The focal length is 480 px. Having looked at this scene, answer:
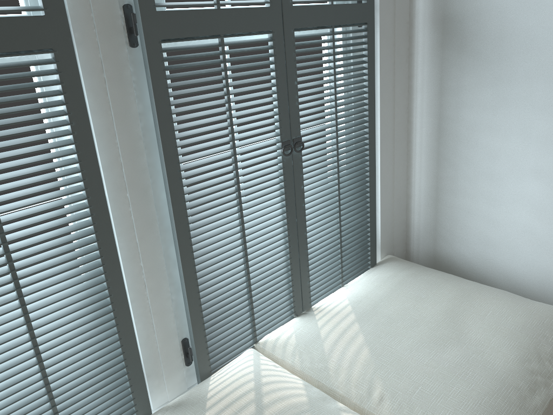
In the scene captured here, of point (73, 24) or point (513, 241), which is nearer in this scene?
point (73, 24)

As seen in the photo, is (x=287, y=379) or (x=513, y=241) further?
(x=513, y=241)

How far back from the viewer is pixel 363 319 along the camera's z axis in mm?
1505

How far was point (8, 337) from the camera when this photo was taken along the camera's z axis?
38.4 inches

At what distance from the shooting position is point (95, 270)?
109 centimetres

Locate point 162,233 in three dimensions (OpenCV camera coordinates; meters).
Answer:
(-0.30, 0.07, 1.25)

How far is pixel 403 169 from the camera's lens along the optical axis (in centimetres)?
194

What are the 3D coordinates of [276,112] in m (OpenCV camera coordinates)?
(0.00, -0.27, 1.38)

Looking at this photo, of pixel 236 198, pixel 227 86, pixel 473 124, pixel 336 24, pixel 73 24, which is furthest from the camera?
pixel 473 124

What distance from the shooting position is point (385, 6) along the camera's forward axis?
1661 mm

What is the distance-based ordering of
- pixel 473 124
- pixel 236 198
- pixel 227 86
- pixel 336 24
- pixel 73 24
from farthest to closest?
pixel 473 124
pixel 336 24
pixel 236 198
pixel 227 86
pixel 73 24

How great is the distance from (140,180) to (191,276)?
29 cm

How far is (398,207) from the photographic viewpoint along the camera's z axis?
6.46 ft

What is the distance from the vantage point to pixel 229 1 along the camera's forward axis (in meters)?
1.19

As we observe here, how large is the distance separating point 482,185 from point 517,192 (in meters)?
0.12

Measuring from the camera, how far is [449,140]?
1.79 meters

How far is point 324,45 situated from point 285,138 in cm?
42

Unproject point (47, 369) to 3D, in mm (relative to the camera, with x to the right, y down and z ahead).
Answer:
(-505, 357, 1055)

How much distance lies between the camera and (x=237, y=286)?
54.7 inches

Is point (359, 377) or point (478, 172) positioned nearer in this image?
point (359, 377)

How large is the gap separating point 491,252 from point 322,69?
3.11ft

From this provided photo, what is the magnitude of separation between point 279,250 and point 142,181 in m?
0.51

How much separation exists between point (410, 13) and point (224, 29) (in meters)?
0.88
